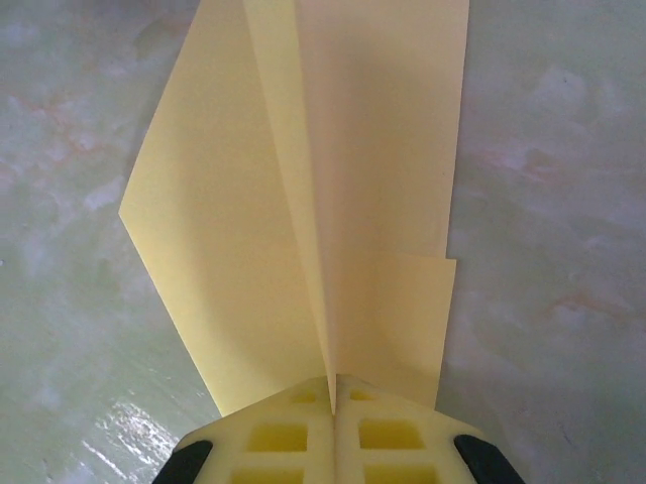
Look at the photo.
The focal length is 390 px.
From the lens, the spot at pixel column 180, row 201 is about 12.3 cm away.
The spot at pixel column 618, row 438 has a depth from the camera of 8.6 cm.
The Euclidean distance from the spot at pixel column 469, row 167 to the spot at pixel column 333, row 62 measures 5.6 cm.
